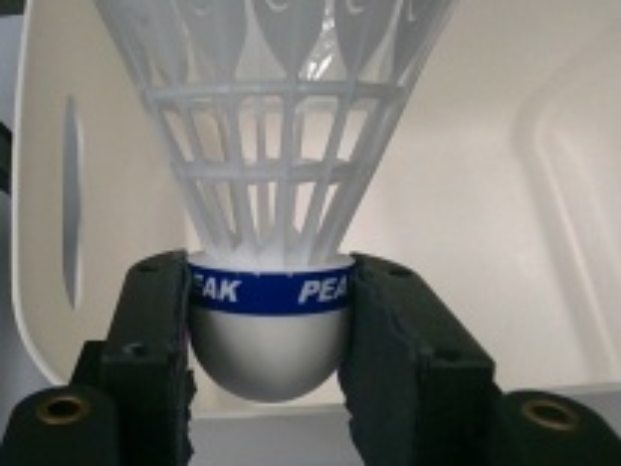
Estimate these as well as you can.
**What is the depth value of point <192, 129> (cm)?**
8.3 cm.

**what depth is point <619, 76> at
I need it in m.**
0.336 m.

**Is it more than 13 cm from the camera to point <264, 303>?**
No.

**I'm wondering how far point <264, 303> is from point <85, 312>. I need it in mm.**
144 mm.

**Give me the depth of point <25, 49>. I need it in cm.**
18.8 cm.

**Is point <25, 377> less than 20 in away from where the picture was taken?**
Yes.

